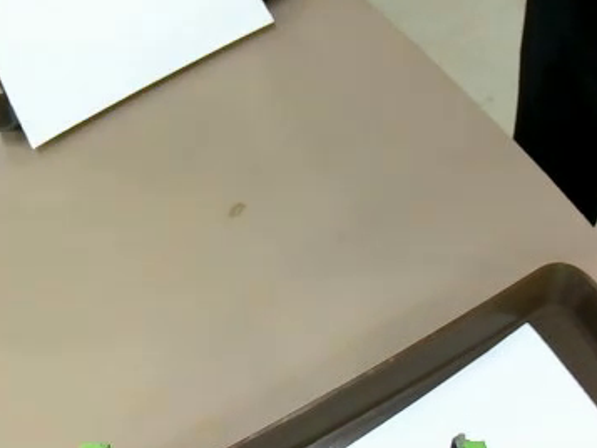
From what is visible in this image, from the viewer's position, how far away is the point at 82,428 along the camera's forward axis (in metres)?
0.405

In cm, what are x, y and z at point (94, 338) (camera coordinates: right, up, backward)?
(-15.5, -8.6, -43.9)

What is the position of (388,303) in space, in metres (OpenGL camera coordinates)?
(0.060, -0.052, -0.399)

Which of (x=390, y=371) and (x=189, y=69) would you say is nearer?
(x=390, y=371)

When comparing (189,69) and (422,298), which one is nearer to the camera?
(422,298)

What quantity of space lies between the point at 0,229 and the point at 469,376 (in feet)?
1.389

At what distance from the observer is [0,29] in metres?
0.540

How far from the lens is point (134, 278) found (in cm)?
46.0

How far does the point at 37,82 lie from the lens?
54.6cm

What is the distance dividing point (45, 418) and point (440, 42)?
1.295 m

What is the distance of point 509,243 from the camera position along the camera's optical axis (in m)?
0.402

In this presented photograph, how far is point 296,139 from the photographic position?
48.8 cm

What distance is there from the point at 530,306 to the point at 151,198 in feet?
1.020

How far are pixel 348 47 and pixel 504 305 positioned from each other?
272 millimetres

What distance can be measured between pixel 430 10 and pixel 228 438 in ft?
4.526

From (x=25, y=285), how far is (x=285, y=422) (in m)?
0.264

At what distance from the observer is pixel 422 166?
1.469 ft

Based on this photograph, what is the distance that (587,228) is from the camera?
38.1 cm

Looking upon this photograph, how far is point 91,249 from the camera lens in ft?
1.584

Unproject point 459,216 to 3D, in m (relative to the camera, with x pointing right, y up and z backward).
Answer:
(0.114, 0.006, -0.422)

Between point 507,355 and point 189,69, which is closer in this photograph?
point 507,355
